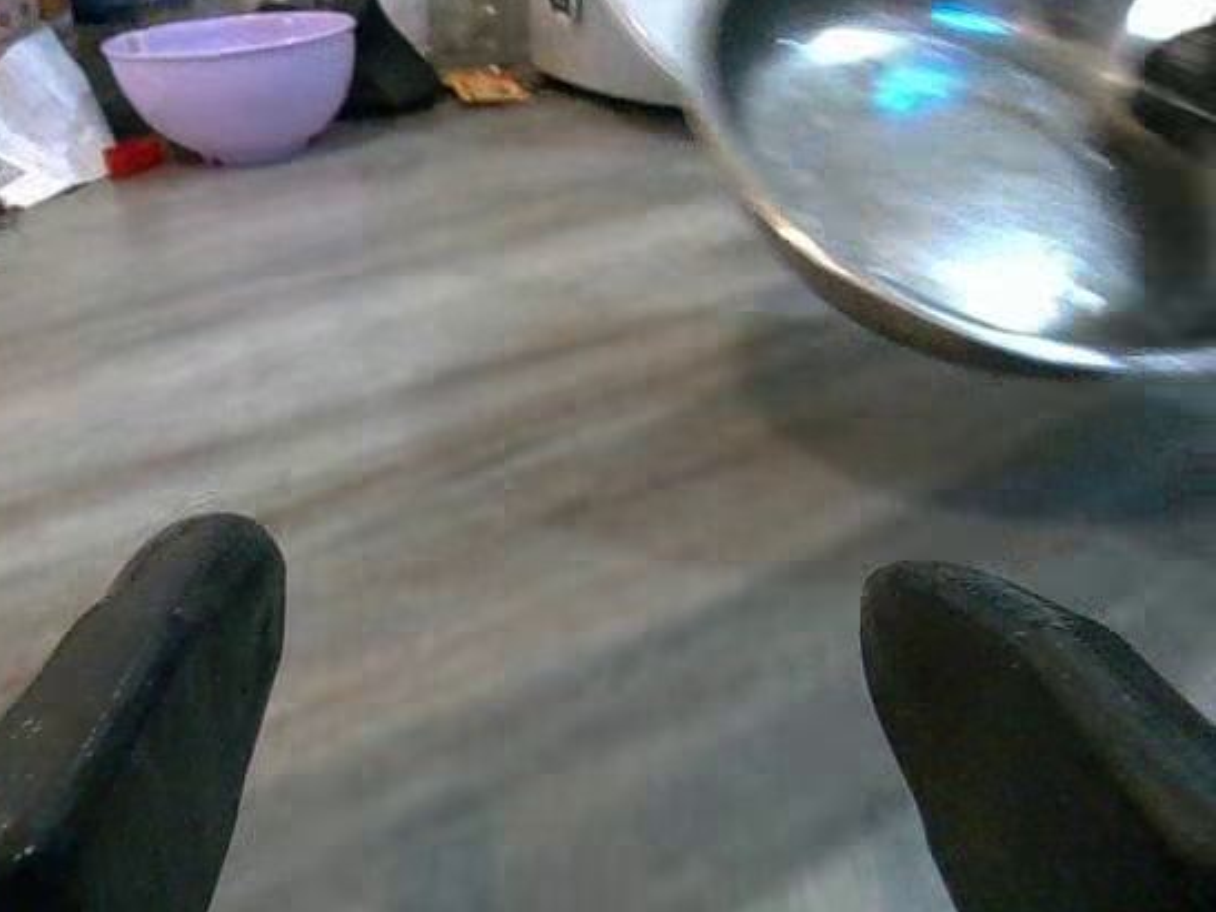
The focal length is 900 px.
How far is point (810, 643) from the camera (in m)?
0.173
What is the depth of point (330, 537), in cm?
21.1
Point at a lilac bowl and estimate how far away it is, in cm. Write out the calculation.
Location: (241, 90)
Opposite edges: (130, 100), (349, 78)
Apparent span = √((349 - 130)² + (100 - 78)²) = 220 px
Real span ≈ 11.6 cm
Distance = focal length · real span / apparent span = 900 · 11.6 / 220 = 47.5 cm
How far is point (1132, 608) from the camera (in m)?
0.176
